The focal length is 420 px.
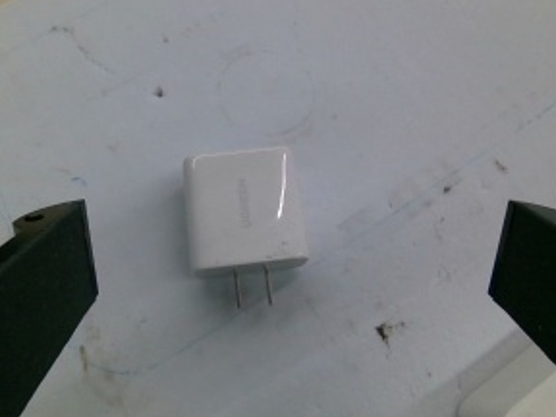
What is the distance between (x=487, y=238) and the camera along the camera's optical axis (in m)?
0.202

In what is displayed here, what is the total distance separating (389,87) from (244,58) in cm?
7.7

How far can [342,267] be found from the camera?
0.191 metres

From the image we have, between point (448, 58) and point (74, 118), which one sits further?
point (448, 58)

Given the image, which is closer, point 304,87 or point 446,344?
point 446,344

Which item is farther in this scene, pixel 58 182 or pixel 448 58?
pixel 448 58

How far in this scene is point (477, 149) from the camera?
0.708ft

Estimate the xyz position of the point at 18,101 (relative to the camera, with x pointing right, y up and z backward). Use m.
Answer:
(-0.130, 0.053, -0.201)

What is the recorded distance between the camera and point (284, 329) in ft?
0.592

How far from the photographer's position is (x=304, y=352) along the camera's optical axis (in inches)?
7.01

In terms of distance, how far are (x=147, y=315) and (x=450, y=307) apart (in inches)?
5.24

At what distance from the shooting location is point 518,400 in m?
0.154

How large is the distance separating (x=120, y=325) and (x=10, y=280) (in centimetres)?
11.7

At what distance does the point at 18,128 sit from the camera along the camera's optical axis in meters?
0.197

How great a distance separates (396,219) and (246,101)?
94mm

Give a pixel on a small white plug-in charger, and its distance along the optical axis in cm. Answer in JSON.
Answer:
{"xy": [244, 211], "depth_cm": 16.7}

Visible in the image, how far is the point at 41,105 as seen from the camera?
0.662 ft

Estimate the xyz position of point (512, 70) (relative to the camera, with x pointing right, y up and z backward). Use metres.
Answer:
(0.126, 0.075, -0.233)
